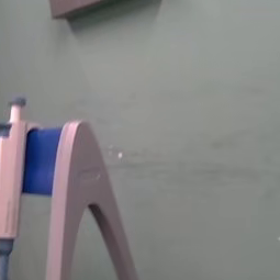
The range from the camera to point (203, 198) is 30 in.
Out of point (207, 177) and point (8, 155), closest to the camera is point (8, 155).
The direct distance between point (8, 155) and point (253, 276) works out to 19 in.
Looking through the camera, point (42, 87) is about 39 in away.
The real-world distance between point (165, 72) and point (78, 75) is approximately 9 in.
From the look of it, point (253, 276) is 28 in from the camera.
Point (78, 75) has a depth from the camera of 36 in.
